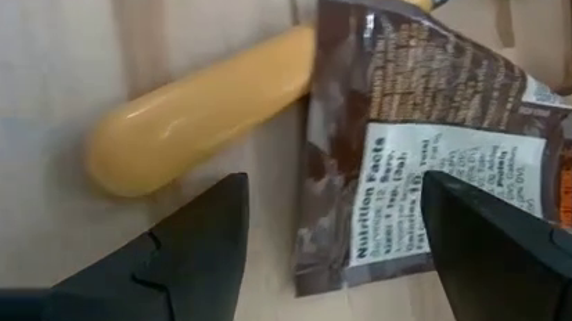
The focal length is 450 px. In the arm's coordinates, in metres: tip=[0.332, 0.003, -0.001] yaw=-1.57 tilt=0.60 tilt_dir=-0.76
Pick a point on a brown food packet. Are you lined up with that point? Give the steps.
Brown food packet: pixel (425, 104)
Spot straight below the gripper: (329, 196)
Gap right in the picture ≈ 0.028 m
Gap up in the picture ≈ 0.024 m
Picture right, in the arm's axes = (cos(yaw), sin(yaw)) = (cos(-1.57), sin(-1.57)) = (0.001, -1.000)
Picture up, in the arm's axes = (-sin(yaw), cos(yaw)) = (1.000, 0.001)
Move = gap right · picture right + gap up · picture up = 0.028 · (0.001, -1.000) + 0.024 · (1.000, 0.001) = (0.024, -0.028) m
New position = tip + move = (0.332, 0.003) + (0.024, -0.028) = (0.356, -0.025) m
Length of the move = √(0.024² + (-0.028)²) = 0.037 m
Lined up (within 0.02 m)? 0.037 ≥ 0.02, so no
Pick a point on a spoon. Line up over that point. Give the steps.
Spoon: pixel (171, 127)
Spot straight below the gripper: (329, 196)
Gap right in the picture ≈ -0.041 m
Gap up in the picture ≈ 0.016 m
Picture right, in the arm's axes = (cos(yaw), sin(yaw)) = (cos(-1.57), sin(-1.57)) = (0.001, -1.000)
Picture up, in the arm's axes = (-sin(yaw), cos(yaw)) = (1.000, 0.001)
Move = gap right · picture right + gap up · picture up = -0.041 · (0.001, -1.000) + 0.016 · (1.000, 0.001) = (0.016, 0.041) m
New position = tip + move = (0.332, 0.003) + (0.016, 0.041) = (0.348, 0.044) m
Length of the move = √(0.016² + 0.041²) = 0.044 m
Lined up before the move (within 0.02 m)? 0.044 ≥ 0.02, so no
